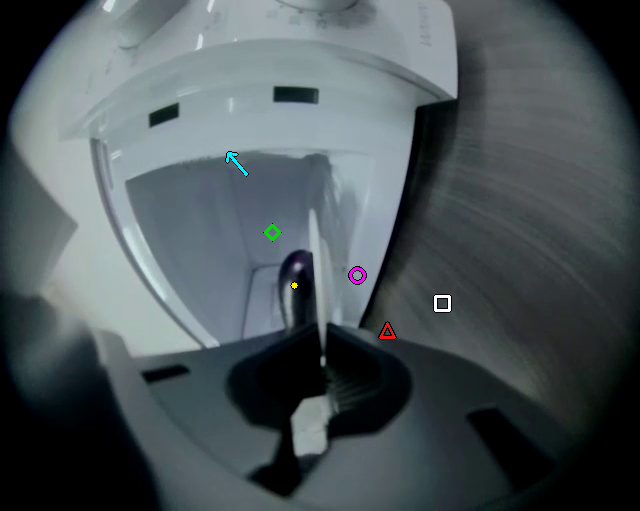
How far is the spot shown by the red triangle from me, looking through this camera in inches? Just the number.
6.2
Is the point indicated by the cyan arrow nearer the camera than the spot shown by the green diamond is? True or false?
true
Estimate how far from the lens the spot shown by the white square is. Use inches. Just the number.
3.5
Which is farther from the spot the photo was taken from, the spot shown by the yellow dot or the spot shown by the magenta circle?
spot shown by the magenta circle
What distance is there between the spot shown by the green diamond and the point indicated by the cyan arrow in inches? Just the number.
11.6
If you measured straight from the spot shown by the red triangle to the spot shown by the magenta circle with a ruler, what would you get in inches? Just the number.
3.1
